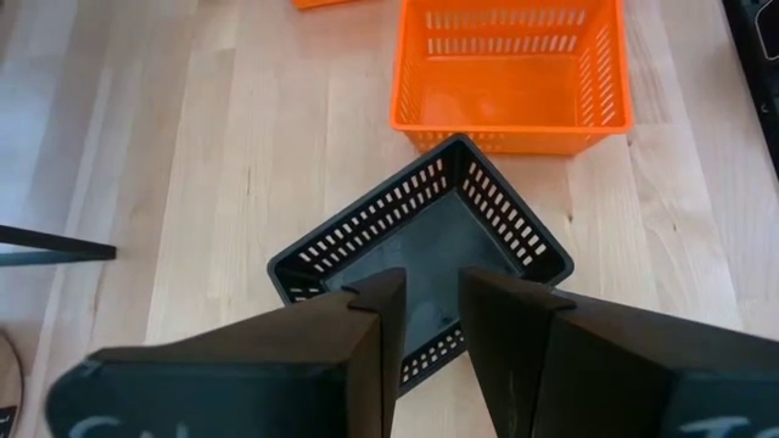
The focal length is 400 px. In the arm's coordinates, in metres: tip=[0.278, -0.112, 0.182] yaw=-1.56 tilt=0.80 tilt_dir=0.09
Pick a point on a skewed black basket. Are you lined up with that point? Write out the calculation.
Skewed black basket: pixel (420, 248)
Going straight down, the gripper lands at: (429, 354)
Offset right in the image ≈ -0.004 m
Offset up in the image ≈ 0.080 m
Image right, in the arm's axes = (cos(yaw), sin(yaw)) = (cos(-1.56), sin(-1.56)) = (0.011, -1.000)
Image up, in the arm's axes = (-sin(yaw), cos(yaw)) = (1.000, 0.011)
Move = offset right × image right + offset up × image up = -0.004 × (0.011, -1.000) + 0.080 × (1.000, 0.011) = (0.080, 0.005) m
New position = tip + move = (0.278, -0.112) + (0.080, 0.005) = (0.358, -0.107) m
Distance to move = √(0.080² + 0.005²) = 0.080 m
Lined up (within 0.02 m)? 0.080 ≥ 0.02, so no
